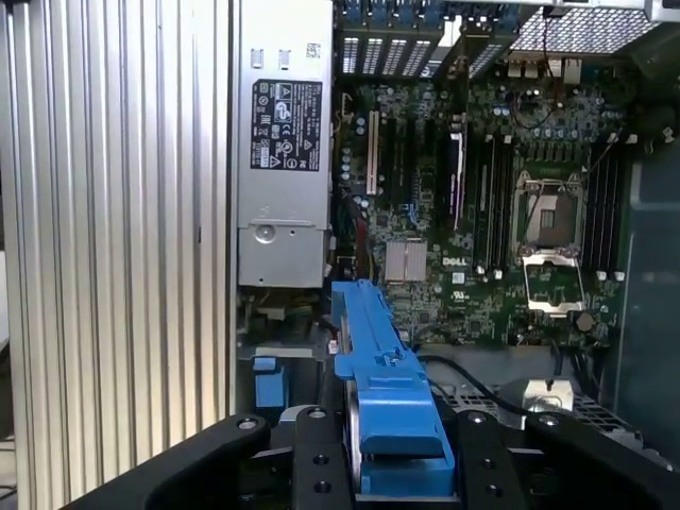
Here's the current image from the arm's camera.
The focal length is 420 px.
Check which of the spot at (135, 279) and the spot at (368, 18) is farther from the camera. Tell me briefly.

My answer is the spot at (135, 279).

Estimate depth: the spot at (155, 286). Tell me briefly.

Roughly 19.3 inches from the viewpoint.

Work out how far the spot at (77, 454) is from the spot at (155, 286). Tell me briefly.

Around 9.2 inches, point to point.

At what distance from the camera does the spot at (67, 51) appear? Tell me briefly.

Looks like 18.4 inches.

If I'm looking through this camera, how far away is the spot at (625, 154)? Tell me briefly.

Roughly 17.9 inches.

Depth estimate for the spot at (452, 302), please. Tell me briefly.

Its depth is about 18.6 inches.

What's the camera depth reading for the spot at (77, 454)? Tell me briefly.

Its depth is about 20.1 inches.

